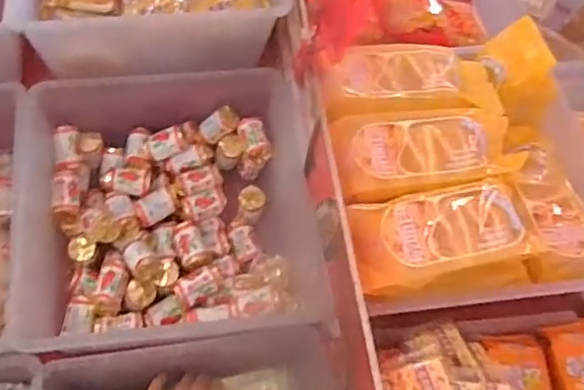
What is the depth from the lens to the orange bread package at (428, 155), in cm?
59.2
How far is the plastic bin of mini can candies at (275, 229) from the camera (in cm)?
65.0
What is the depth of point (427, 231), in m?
0.515
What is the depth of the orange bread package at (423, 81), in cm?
64.2
